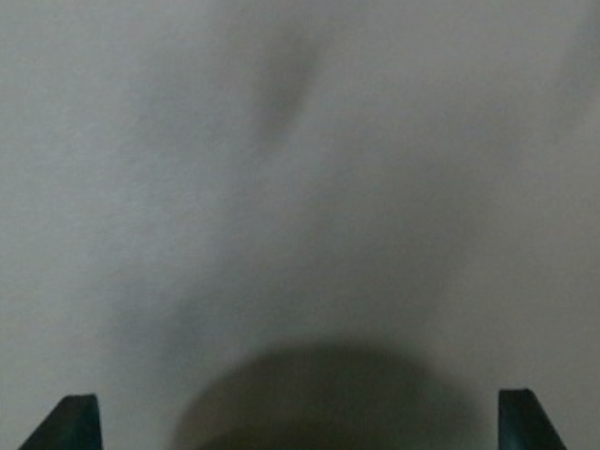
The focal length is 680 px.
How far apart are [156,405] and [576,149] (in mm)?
181

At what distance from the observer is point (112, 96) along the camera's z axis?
0.217 meters

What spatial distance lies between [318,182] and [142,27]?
7.5 centimetres

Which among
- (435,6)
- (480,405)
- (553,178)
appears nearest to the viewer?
(435,6)

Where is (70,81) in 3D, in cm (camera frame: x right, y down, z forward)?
(-7.2, -4.6, 21.5)

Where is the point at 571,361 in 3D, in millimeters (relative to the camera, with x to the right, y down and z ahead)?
(101, 51, 251)

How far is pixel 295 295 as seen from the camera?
0.805ft

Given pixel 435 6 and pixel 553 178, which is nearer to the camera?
pixel 435 6

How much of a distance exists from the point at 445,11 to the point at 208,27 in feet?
0.240

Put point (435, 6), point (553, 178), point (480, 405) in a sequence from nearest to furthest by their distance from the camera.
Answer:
point (435, 6) → point (553, 178) → point (480, 405)

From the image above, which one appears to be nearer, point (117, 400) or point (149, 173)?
point (149, 173)

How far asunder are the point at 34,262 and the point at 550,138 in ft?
0.597

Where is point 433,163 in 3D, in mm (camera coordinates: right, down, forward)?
(44, -21, 221)

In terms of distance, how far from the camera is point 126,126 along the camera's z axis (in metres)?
0.221

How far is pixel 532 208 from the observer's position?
8.91 inches

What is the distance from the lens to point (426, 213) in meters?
0.229

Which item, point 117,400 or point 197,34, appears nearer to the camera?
point 197,34

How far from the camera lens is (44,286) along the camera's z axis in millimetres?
249

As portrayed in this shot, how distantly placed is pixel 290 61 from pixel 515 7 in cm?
7.2

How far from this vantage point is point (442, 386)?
25.9 cm

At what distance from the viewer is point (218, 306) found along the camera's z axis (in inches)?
9.79

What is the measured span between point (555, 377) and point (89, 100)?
19.4 cm

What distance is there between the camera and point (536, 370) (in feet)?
0.832
